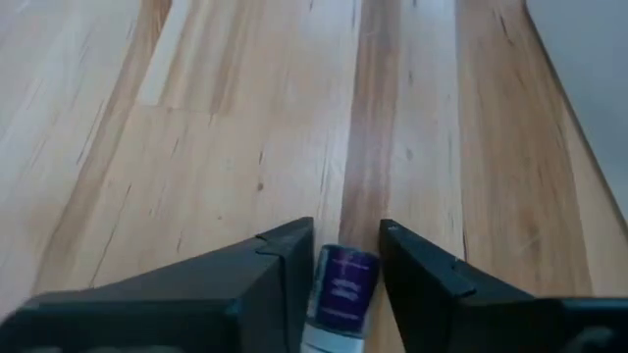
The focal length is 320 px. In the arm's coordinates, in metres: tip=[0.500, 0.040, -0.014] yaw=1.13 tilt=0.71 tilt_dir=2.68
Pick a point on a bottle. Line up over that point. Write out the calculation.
Bottle: pixel (341, 285)
Going straight down, the gripper lands at: (350, 231)
Gap right in the picture ≈ -0.006 m
Gap up in the picture ≈ -0.018 m
Picture right, in the arm's axes = (cos(yaw), sin(yaw)) = (cos(1.13), sin(1.13)) = (0.427, 0.904)
Picture up, in the arm's axes = (-sin(yaw), cos(yaw)) = (-0.904, 0.427)
Move = gap right × picture right + gap up × picture up = -0.006 × (0.427, 0.904) + (-0.018) × (-0.904, 0.427) = (0.014, -0.013) m
Target = tip + move = (0.500, 0.040) + (0.014, -0.013) = (0.514, 0.027) m
Distance to move = √(0.014² + (-0.013)²) = 0.019 m
Lined up to begin with (within 0.02 m)? 0.019 < 0.02, so yes
